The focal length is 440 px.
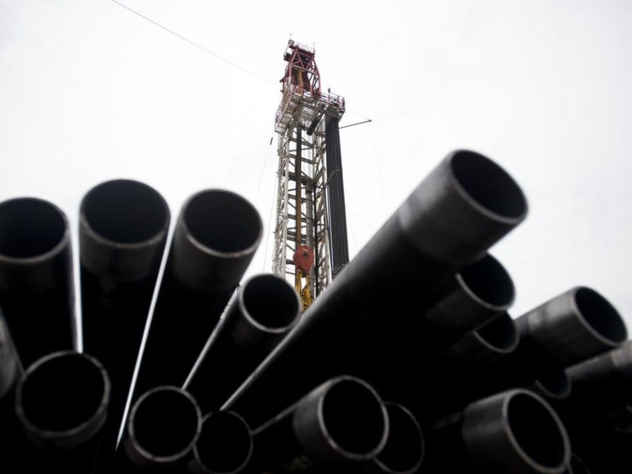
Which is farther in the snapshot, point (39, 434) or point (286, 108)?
point (286, 108)

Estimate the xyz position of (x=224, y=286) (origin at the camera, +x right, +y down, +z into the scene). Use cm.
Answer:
(-66, 36, 321)

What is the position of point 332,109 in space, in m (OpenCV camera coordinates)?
(1.10, -8.31, 28.95)

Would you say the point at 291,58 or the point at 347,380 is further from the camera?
the point at 291,58

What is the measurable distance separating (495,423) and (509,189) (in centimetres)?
149

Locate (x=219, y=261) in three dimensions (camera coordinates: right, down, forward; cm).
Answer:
(-63, 16, 288)

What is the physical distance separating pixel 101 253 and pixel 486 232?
7.86 feet

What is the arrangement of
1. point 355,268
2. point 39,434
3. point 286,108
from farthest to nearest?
point 286,108 → point 355,268 → point 39,434

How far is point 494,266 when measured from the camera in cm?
360

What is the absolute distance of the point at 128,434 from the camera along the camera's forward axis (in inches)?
117

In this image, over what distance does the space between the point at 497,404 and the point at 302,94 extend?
2803 cm

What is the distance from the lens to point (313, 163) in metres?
29.3

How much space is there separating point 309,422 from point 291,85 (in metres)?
29.1

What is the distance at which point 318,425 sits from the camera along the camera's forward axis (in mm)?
2680

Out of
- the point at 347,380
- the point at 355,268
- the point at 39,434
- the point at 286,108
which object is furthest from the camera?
the point at 286,108

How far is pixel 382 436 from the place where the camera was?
2764mm

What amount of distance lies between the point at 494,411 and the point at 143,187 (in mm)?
2818

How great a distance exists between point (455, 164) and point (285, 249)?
76.2 ft

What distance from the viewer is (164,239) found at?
3.06 metres

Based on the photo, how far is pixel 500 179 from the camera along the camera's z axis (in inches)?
115

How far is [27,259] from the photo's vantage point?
9.11 feet

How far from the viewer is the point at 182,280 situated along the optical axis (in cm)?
318

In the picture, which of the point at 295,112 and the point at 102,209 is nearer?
the point at 102,209
